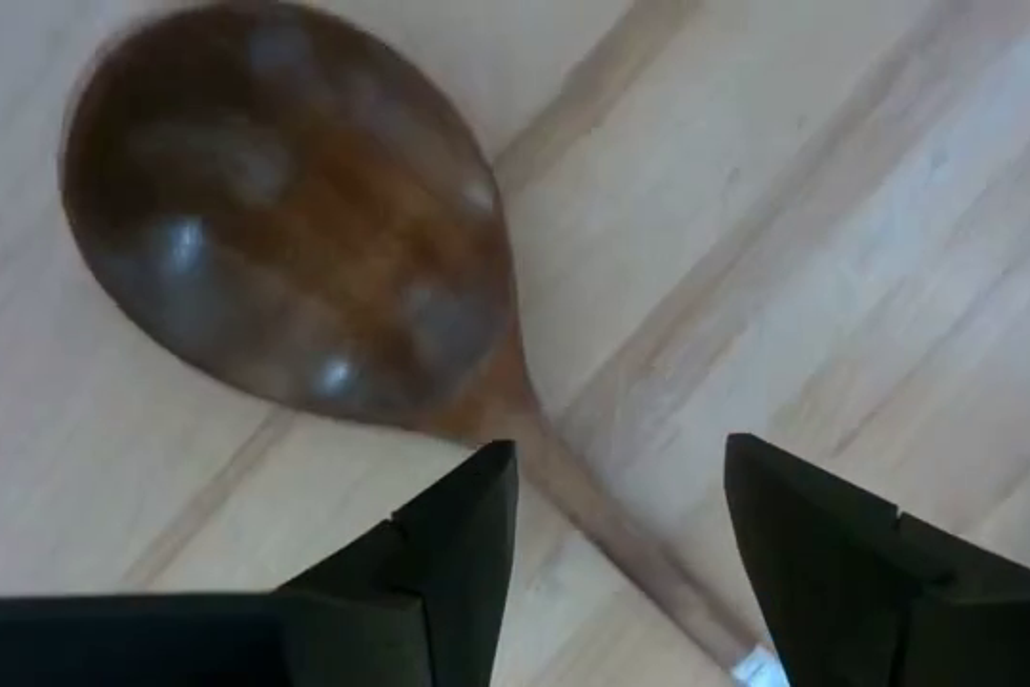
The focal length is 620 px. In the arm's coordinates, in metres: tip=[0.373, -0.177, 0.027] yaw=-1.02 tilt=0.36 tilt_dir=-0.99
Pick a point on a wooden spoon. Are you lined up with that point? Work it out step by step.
Wooden spoon: pixel (306, 249)
Spot straight below the gripper: (556, 394)
Offset right in the picture ≈ -0.047 m
Offset up in the picture ≈ 0.036 m
Picture right, in the arm's axes = (cos(yaw), sin(yaw)) = (cos(-1.02), sin(-1.02)) = (0.523, -0.852)
Picture up, in the arm's axes = (-sin(yaw), cos(yaw)) = (0.852, 0.523)
Move = offset right · picture right + offset up · picture up = -0.047 · (0.523, -0.852) + 0.036 · (0.852, 0.523) = (0.006, 0.059) m
Target = tip + move = (0.373, -0.177) + (0.006, 0.059) = (0.379, -0.118) m
Length of the move = √(0.006² + 0.059²) = 0.059 m
Lined up (within 0.02 m)? 0.059 ≥ 0.02, so no
